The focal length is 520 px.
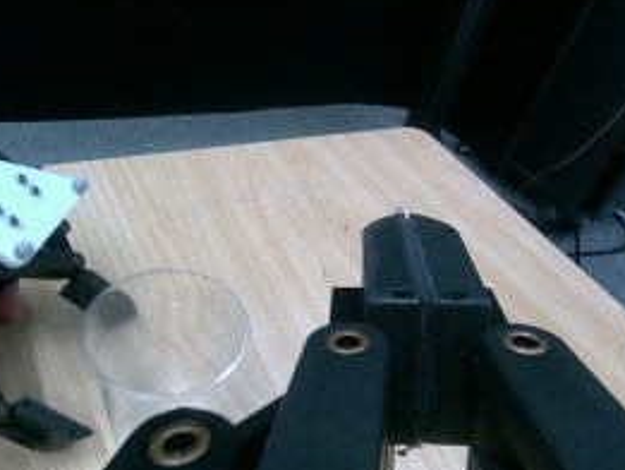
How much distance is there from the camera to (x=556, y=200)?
58.26 inches

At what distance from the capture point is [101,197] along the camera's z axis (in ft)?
1.420

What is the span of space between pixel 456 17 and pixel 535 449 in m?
1.422

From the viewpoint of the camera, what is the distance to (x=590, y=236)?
1636 mm

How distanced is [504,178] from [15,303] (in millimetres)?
1385

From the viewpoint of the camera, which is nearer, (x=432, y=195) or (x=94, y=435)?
(x=94, y=435)

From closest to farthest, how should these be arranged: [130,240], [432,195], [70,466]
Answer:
[70,466] → [130,240] → [432,195]

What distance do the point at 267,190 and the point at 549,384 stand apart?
43.1cm

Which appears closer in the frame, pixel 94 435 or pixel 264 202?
pixel 94 435

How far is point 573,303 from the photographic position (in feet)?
1.453

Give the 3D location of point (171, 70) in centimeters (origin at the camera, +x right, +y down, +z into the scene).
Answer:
(-37.1, -43.5, 141.0)

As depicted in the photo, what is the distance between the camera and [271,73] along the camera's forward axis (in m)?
1.531

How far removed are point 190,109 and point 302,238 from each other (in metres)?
1.173

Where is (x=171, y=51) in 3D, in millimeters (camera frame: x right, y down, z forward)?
(-363, -475, 1378)

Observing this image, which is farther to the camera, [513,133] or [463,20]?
[513,133]

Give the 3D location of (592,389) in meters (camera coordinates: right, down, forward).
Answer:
(0.034, 0.019, 0.060)

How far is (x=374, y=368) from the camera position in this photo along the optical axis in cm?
6.7

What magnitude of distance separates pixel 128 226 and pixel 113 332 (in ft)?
0.573

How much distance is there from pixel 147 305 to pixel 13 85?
126.7 centimetres

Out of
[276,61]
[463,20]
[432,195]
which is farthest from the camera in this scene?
[276,61]

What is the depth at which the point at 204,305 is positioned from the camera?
0.872 feet

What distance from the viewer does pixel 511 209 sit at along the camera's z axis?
53.7 centimetres

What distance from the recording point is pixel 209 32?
4.532 ft
